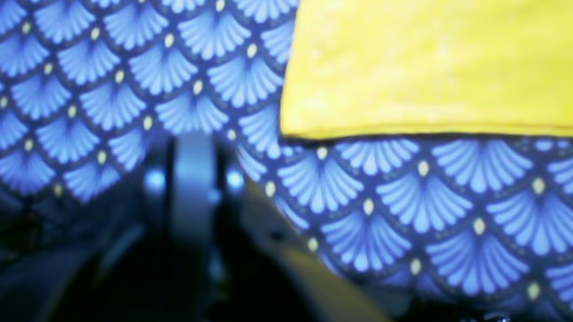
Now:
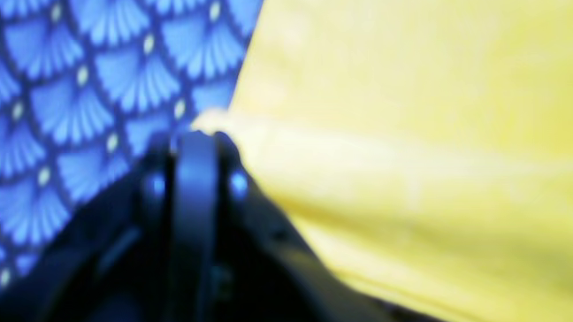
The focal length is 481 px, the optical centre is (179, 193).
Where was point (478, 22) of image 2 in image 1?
out of view
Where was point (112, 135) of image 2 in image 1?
[221, 2]
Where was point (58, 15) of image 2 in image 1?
out of view
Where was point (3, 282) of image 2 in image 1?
[148, 128]
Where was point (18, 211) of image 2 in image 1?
[154, 73]
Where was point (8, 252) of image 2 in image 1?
[150, 105]
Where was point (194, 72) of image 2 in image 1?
out of view
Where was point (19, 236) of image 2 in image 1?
[156, 92]
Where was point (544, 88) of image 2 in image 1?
out of view
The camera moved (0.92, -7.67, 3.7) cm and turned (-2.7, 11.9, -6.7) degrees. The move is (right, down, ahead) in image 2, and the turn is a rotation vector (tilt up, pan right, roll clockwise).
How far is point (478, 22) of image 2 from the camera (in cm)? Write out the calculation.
Same point in image 1: out of view, so can't triangulate
Depth by eye: about 18.0 cm
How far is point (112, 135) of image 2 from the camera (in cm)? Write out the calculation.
Same point in image 1: (221, 2)
Lens distortion: small
Corrected for the turn = (221, 2) rotated by (2.7, -11.9, 6.7) degrees = (145, -24)
Parallax in y = -24 - 135 = -159 px
Pixels from centre = -24 - 193 = -217 px
Depth = (focal length * move down - pixels from centre * move ahead) / parallax = (481 * (-7.67) - (-217) * 3.7) / (-159) = (-3689.27 - (-802.9)) / (-159) = -2886.37 / (-159) = 18.2 cm
